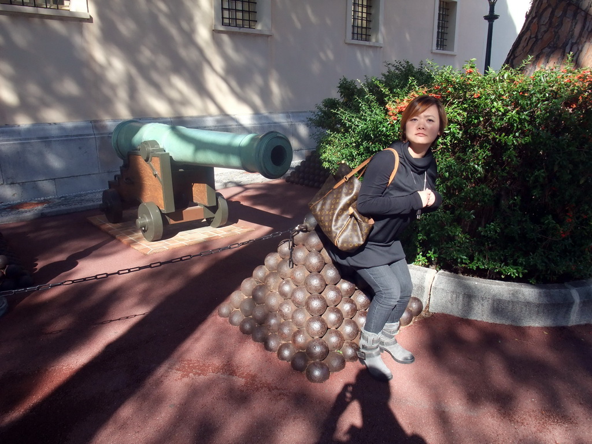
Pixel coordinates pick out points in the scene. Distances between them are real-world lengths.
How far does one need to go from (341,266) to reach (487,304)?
4.14ft

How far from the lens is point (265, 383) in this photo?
309cm

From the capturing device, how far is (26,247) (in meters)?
5.89

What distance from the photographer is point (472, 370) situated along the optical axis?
10.7 feet

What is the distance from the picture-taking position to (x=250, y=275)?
494cm

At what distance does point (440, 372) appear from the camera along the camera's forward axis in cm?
323

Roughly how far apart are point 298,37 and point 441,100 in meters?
8.95

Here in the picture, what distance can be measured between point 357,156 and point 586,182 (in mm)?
1943

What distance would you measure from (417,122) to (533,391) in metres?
1.86

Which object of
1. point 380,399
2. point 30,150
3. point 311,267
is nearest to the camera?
point 380,399

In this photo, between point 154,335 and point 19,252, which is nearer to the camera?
point 154,335

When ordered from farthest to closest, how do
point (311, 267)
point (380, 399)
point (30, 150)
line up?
point (30, 150) > point (311, 267) > point (380, 399)

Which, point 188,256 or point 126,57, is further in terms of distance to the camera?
point 126,57

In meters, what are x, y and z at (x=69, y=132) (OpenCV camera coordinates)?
(-4.01, -1.58, 8.40)

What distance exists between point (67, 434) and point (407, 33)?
50.7 feet

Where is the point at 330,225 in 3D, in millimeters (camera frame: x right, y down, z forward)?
(220, 24, 2984)

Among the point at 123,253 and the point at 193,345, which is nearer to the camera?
the point at 193,345

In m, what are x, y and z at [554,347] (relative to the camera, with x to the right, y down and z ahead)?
(1.93, 0.94, 3.55)

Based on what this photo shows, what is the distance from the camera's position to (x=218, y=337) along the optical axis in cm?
367

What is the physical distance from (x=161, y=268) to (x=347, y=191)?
2.93 metres

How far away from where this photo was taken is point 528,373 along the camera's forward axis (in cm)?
323

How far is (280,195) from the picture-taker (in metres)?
9.06

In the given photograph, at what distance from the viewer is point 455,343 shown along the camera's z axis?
141 inches
